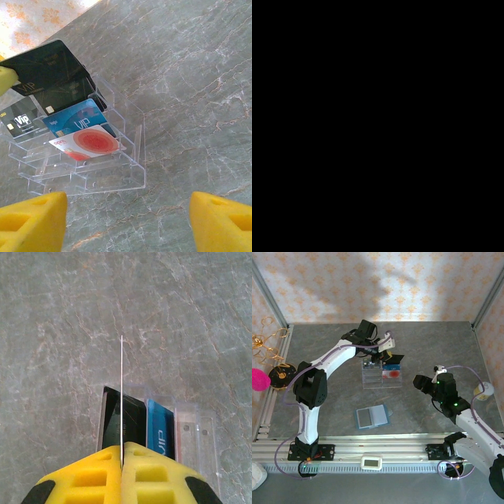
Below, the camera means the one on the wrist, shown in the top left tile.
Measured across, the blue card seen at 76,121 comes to 3 centimetres.
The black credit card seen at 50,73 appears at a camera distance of 20 centimetres.
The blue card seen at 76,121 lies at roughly 24 centimetres from the camera.
